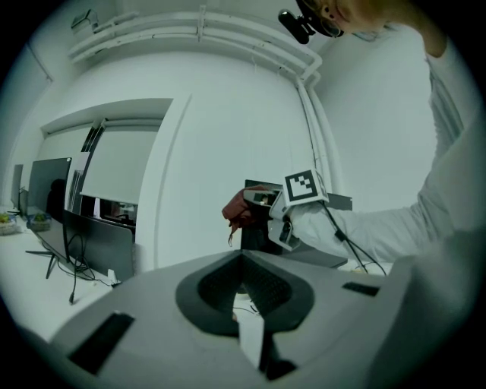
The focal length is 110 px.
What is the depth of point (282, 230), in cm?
21.9
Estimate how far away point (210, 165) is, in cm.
56.7
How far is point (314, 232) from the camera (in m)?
0.18
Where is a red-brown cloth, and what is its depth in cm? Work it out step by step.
Location: (237, 211)
Opposite edges: (231, 200), (253, 222)
Size in pixels = √((253 - 231)² + (222 - 200)²) = 31 px
Actual size ≈ 8.6 cm
Distance = focal length × actual size / size in pixels = 110 × 8.6 / 31 = 30.5 cm
